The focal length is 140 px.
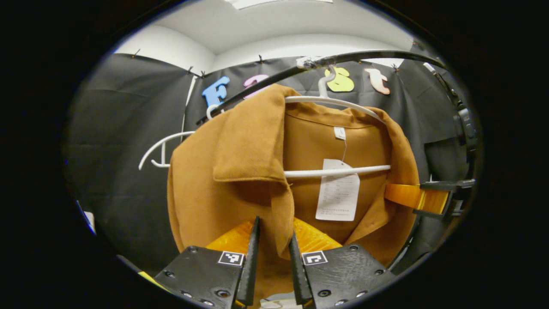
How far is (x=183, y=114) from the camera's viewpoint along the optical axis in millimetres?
799

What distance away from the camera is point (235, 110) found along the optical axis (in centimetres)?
11.9

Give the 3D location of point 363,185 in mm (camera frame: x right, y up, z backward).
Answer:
(111, -40, -140)

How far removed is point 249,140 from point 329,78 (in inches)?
5.48

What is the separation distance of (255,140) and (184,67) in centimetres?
133.8

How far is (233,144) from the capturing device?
0.10 meters

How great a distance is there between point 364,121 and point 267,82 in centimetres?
16.1

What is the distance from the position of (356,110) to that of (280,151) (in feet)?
0.44

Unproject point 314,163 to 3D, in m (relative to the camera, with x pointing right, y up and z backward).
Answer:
(0.046, -0.008, -0.148)

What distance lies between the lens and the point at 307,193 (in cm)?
14.5

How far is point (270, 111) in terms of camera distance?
11.3cm

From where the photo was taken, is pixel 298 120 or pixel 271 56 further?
pixel 271 56

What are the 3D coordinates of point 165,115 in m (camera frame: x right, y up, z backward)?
(-0.722, 0.320, -0.676)

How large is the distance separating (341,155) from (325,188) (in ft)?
0.16

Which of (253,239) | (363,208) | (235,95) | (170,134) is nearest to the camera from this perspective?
(253,239)

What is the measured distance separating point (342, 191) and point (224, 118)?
15.7cm

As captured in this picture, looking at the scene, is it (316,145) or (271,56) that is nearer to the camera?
(316,145)

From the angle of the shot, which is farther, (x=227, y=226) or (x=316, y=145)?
(x=316, y=145)

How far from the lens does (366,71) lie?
53.8cm

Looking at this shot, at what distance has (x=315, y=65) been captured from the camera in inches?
5.43

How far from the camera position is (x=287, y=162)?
0.474 ft

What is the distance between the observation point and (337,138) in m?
0.15

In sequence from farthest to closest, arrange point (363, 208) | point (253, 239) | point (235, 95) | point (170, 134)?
point (170, 134) > point (235, 95) > point (363, 208) > point (253, 239)
